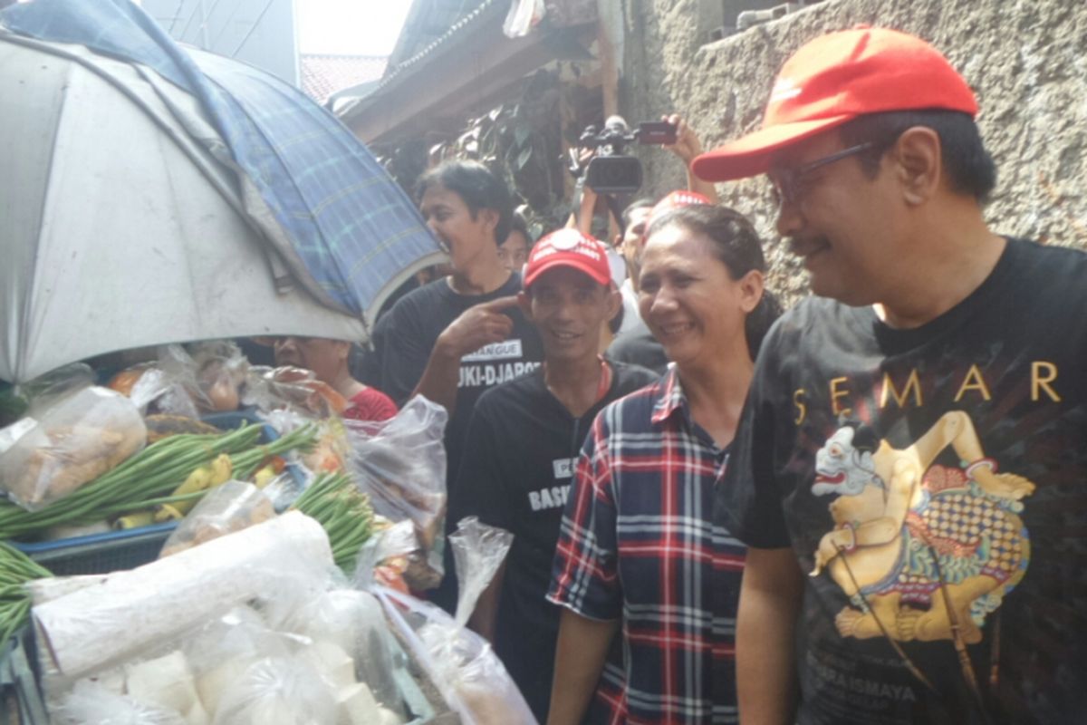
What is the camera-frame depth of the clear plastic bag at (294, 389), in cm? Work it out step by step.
Opposite edges: (243, 389), (347, 400)
Real span across the view ≈ 27.0 cm
Span in the image = √((347 − 243)² + (400 − 389)²) = 105 px
Focal length ≈ 1090 px
Depth = focal length × real span ÷ span in the image = 1090 × 27.0 ÷ 105 = 280.3 cm
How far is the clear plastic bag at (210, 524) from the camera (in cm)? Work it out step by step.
Opposite edges: (159, 555), (275, 511)
Real span across the view ≈ 22.5 cm
Span in the image = √((275 − 159)² + (555 − 511)²) = 124 px
Depth = focal length × real span ÷ span in the image = 1090 × 22.5 ÷ 124 = 197.8 cm
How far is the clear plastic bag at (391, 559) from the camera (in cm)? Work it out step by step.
Opposite edges: (353, 574), (441, 574)
Real span across the view ≈ 18.7 cm
Span in the image = 441 − 353 = 88 px
Depth = focal length × real span ÷ span in the image = 1090 × 18.7 ÷ 88 = 231.6 cm
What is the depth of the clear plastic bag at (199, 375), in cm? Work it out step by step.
Opposite edges: (156, 367), (250, 367)
Real span across the view ≈ 21.4 cm
Span in the image = 250 − 156 = 94 px
Depth = focal length × real span ÷ span in the image = 1090 × 21.4 ÷ 94 = 248.1 cm
